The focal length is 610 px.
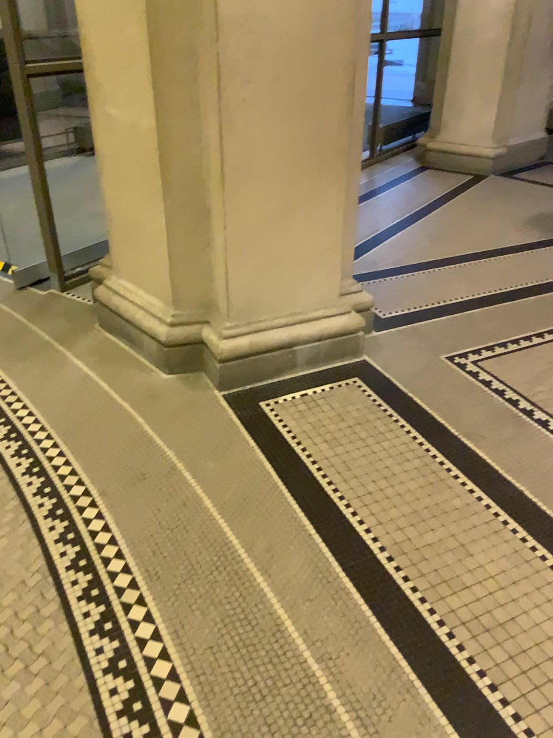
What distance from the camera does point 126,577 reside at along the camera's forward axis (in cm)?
177

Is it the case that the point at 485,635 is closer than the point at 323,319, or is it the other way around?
the point at 485,635

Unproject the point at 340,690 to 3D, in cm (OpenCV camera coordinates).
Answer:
(15, 77, 148)

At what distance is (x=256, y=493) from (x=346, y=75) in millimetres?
1567

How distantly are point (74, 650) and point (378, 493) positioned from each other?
3.41ft

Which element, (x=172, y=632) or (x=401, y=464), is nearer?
(x=172, y=632)

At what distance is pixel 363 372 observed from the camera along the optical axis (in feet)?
9.03

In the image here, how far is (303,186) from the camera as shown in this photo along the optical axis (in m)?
2.43

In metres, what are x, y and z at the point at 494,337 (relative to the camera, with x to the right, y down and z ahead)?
(1.09, -0.16, 3.06)

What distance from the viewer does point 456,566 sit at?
1.82 metres

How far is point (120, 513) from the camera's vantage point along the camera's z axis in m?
1.99

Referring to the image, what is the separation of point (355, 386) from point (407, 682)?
1.34m

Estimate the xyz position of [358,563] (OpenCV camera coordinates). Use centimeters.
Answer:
(24, 57, 182)

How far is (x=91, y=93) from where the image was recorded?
261cm

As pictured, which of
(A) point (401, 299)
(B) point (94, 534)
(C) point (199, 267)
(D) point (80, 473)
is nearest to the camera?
(B) point (94, 534)

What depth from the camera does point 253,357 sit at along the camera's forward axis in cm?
265

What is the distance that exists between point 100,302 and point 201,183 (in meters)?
0.98

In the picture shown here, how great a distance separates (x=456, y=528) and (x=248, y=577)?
0.68m

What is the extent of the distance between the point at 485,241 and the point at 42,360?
3.05m

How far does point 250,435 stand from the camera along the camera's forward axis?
235cm

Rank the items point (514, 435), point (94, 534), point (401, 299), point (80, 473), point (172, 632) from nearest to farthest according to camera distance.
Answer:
point (172, 632) → point (94, 534) → point (80, 473) → point (514, 435) → point (401, 299)

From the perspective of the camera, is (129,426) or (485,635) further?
(129,426)

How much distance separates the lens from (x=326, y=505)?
6.63 feet
